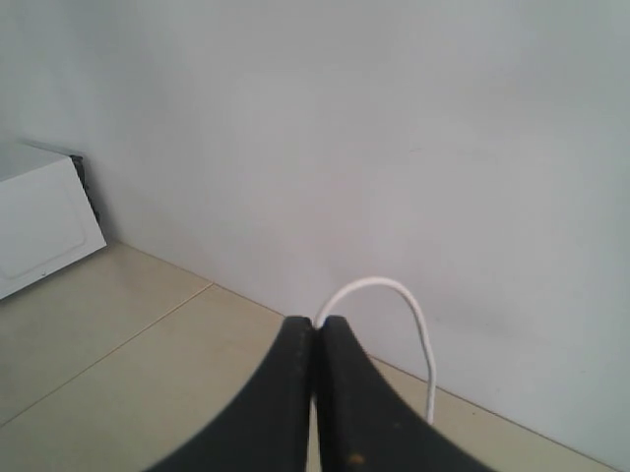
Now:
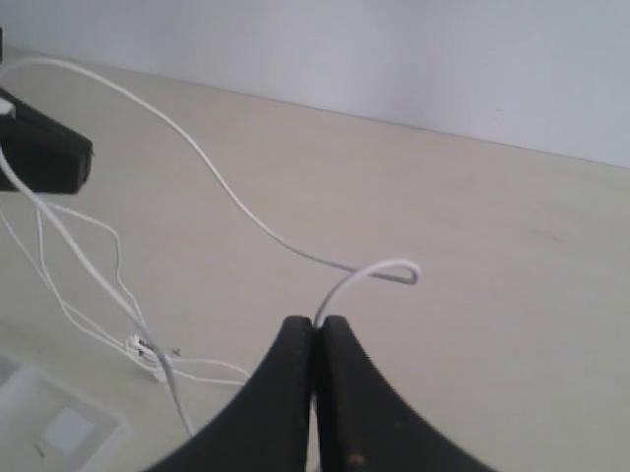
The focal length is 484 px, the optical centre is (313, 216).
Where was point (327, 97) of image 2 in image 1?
[531, 420]
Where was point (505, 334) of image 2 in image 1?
out of view
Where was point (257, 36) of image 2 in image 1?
[457, 351]
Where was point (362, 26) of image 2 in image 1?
[577, 377]
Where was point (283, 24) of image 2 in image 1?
[485, 350]
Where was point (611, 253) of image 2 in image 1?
out of view
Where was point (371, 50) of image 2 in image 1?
[587, 399]
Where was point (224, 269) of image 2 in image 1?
out of view
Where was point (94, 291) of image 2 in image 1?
out of view
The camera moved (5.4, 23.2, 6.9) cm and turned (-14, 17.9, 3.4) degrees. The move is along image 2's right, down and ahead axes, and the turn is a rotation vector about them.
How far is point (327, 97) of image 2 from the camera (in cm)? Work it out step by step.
Same point in image 1: (531, 420)
Lens distortion: small
Corrected for the turn = (531, 420) rotated by (14, -17.9, -3.4) degrees = (365, 273)
Shift in y = 273 - 97 = 176 px
Pixels from centre = 273 - 216 = 57 px
Depth = (focal length × move down - pixels from centre × move ahead) / shift = (484 × 23.2 - 57 × 6.9) / 176 = (11228.8 - 393.3) / 176 = 10835.5 / 176 = 61.6 cm
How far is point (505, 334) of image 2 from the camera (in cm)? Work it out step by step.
Same point in image 1: out of view, so can't triangulate
Estimated depth ≈ 38.3 cm
